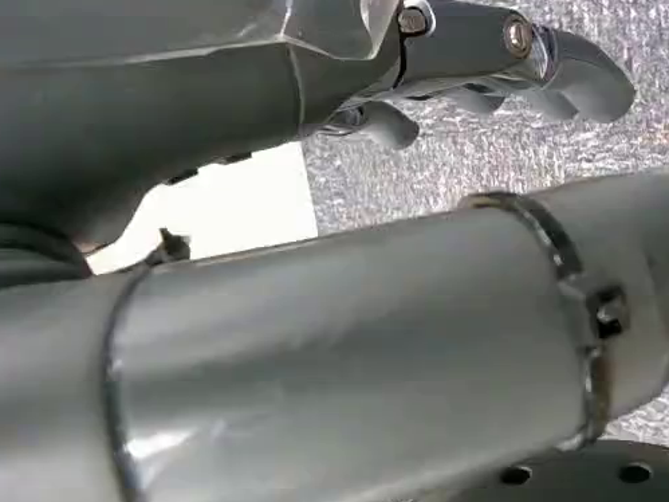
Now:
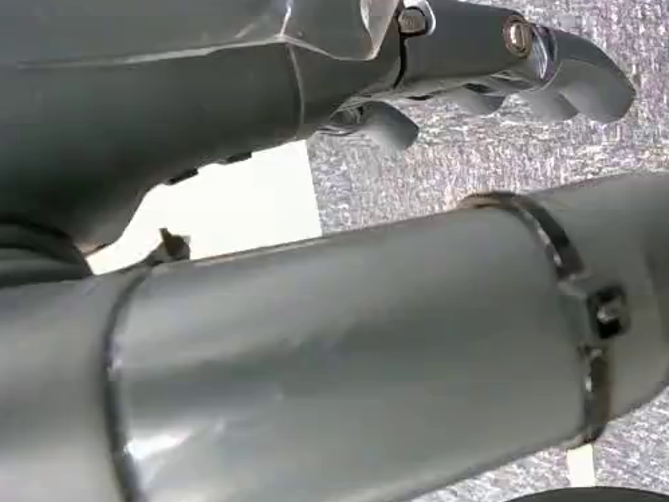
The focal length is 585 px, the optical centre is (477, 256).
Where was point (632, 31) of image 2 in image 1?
[623, 16]
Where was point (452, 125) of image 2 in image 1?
[445, 116]
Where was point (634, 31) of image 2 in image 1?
[625, 16]
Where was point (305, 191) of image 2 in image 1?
[300, 188]
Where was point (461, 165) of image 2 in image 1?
[455, 156]
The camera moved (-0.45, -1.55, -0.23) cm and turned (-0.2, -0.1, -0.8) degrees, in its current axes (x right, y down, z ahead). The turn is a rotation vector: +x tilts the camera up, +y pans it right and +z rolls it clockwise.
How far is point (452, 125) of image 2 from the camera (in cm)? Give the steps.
Same point in image 1: (445, 116)
Lens distortion: small
With the camera's turn undone = (445, 116) rotated by (0.2, 0.1, 0.8) degrees = (448, 113)
Disparity in y = 113 - 125 = -12 px
Pixels from centre = 113 - 256 = -143 px
Depth = (focal length * move down - pixels from centre * move ahead) / disparity = (585 * (-1.55) - (-143) * (-0.23)) / (-12) = (-906.75 - 32.89) / (-12) = -939.64 / (-12) = 78.3 cm
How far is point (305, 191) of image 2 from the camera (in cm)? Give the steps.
Same point in image 1: (300, 188)
Lens distortion: small
With the camera's turn undone = (300, 188) rotated by (0.2, 0.1, 0.8) degrees = (302, 184)
Disparity in y = 184 - 191 = -7 px, too small to triangulate
Estimated depth ≈ 103.4 cm
